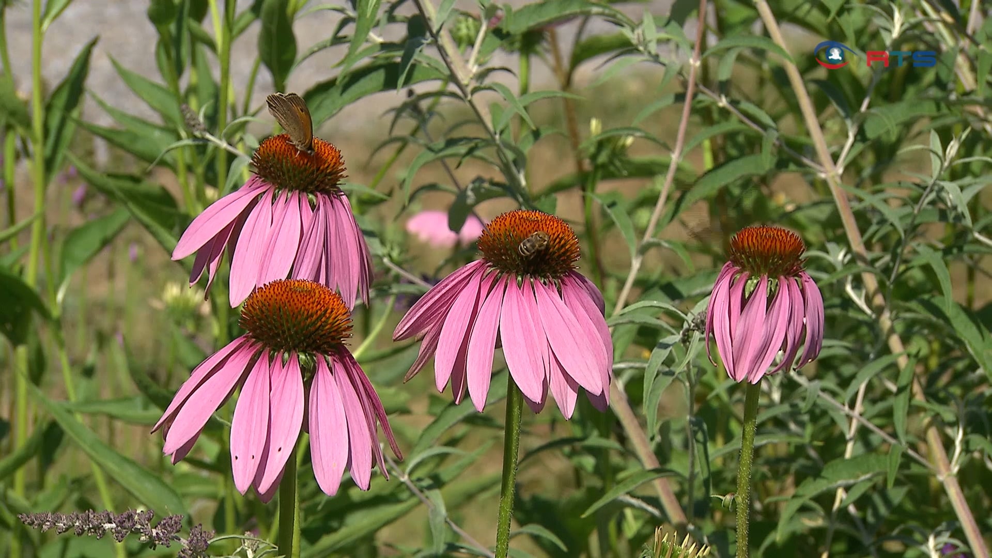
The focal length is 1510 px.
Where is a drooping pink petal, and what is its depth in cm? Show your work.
Pixel: (250, 424)
Opposite edges: (240, 492), (264, 352)
Apparent size = √((264 − 240)² + (492 − 352)²) = 142 px
Real size ≈ 4.1 cm
Distance = focal length × real size / apparent size = 1510 × 4.1 / 142 = 43.6 cm
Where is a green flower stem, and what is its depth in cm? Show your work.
Pixel: (508, 466)
Opposite edges: (502, 557), (512, 376)
Apparent size = √((512 − 502)² + (557 − 376)²) = 181 px
Real size ≈ 5.4 cm
Distance = focal length × real size / apparent size = 1510 × 5.4 / 181 = 45.0 cm
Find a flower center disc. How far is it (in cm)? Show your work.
Pixel: (297, 316)
Opposite edges: (242, 309), (350, 325)
Apparent size = √((350 − 242)² + (325 − 309)²) = 109 px
Real size ≈ 3.3 cm
Distance = focal length × real size / apparent size = 1510 × 3.3 / 109 = 45.7 cm
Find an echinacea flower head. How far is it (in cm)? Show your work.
Pixel: (285, 392)
Opposite edges: (166, 440), (356, 365)
Apparent size = √((356 − 166)² + (440 − 365)²) = 204 px
Real size ≈ 6.1 cm
Distance = focal length × real size / apparent size = 1510 × 6.1 / 204 = 45.2 cm
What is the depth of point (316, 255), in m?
0.520
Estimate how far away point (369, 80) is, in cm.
65.3
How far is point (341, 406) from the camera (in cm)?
44.4
